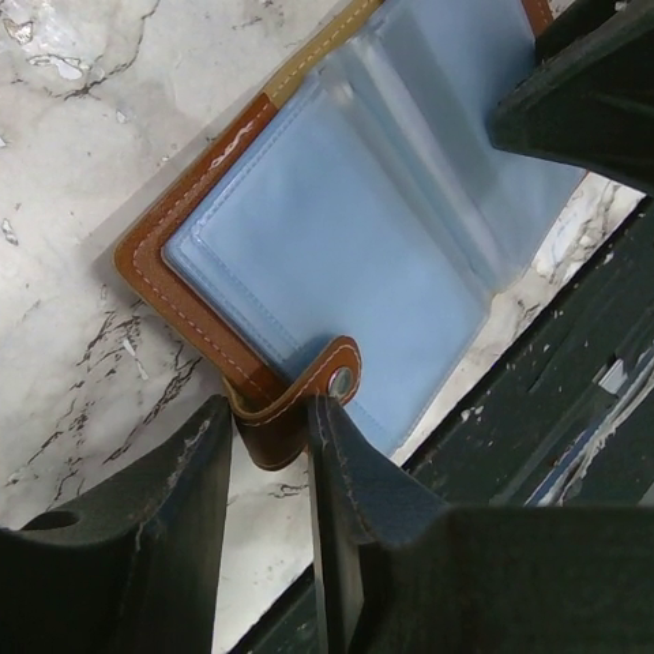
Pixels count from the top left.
How far must I push the gripper forward so the fingertips line up with the open card holder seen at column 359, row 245? Measure in centimetres. Format: JSON
Answer:
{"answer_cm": 4.0}
How far does the open card holder sit to either side of the jaws? Measure in centimetres. Format: JSON Use signs: + is right.
Answer:
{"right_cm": 2.3}
